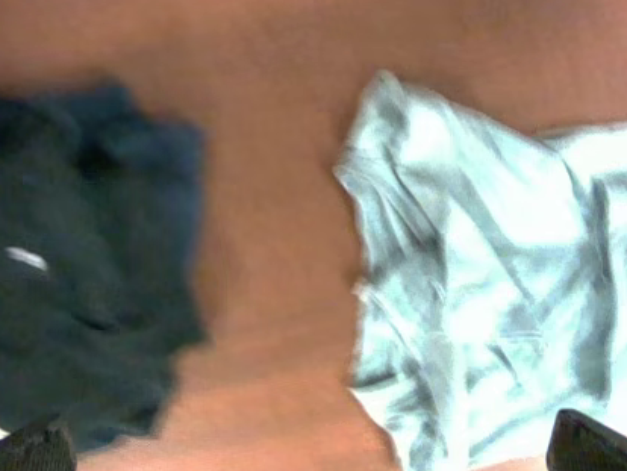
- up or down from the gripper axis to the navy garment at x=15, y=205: Down.
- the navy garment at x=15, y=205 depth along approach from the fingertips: 19.9 centimeters.
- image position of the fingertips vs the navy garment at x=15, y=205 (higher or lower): Lower.
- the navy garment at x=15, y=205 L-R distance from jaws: 17.4 centimeters left.
